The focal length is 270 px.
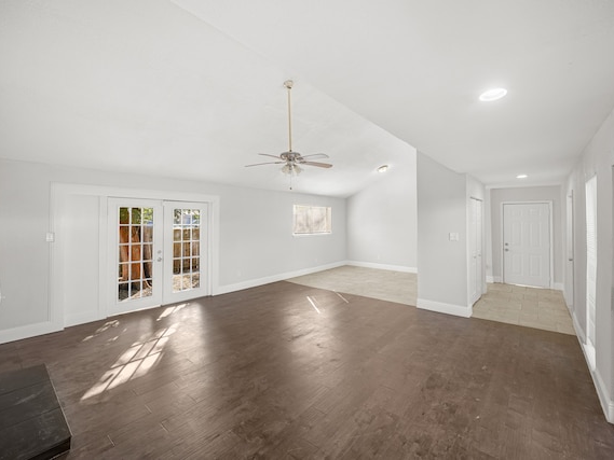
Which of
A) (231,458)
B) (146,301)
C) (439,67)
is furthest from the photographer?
(146,301)

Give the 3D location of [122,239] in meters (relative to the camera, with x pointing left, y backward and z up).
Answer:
(3.13, -4.76, -0.17)

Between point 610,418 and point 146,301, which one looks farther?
point 146,301

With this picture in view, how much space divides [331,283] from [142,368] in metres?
4.48

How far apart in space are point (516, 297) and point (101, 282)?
736 cm

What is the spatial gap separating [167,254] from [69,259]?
1.37 m

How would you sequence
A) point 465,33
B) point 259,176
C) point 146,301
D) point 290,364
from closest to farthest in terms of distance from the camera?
point 465,33 → point 290,364 → point 146,301 → point 259,176

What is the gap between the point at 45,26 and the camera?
2.11 metres

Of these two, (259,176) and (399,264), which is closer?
(259,176)

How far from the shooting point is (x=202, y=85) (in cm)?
298

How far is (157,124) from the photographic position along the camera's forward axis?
11.5 feet

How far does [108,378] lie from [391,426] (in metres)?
2.69

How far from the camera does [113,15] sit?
211cm

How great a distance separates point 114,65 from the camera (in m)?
2.54

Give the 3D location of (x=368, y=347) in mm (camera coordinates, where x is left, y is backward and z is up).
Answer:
(-754, -3265, -1426)

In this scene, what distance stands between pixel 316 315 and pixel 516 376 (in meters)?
2.69

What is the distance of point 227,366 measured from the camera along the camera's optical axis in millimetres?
2911

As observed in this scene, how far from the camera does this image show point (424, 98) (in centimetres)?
182

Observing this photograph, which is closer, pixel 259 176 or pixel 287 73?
pixel 287 73

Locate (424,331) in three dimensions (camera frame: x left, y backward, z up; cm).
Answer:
(-163, -369, -140)

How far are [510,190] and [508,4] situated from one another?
6.39 metres

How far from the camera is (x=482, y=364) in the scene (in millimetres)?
2781

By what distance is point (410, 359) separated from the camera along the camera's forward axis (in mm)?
2946
